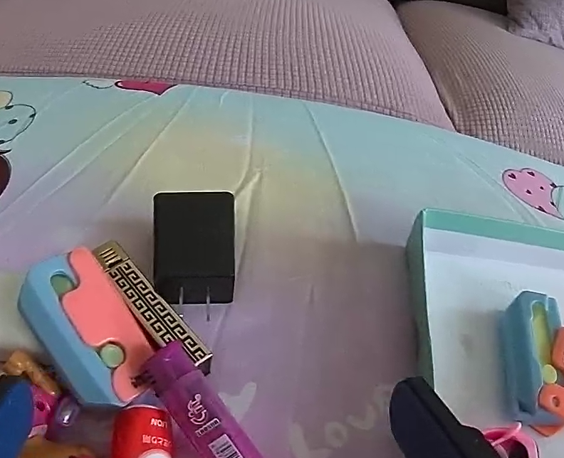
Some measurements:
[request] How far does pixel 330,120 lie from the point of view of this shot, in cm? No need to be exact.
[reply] 33 cm.
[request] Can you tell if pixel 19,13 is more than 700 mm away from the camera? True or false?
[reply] False.
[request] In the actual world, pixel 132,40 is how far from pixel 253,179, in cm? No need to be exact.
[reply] 27 cm.
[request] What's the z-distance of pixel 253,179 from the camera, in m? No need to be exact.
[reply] 0.27 m.
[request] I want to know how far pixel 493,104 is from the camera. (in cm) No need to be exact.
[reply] 45 cm.
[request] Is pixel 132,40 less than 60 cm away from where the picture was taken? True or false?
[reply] True.
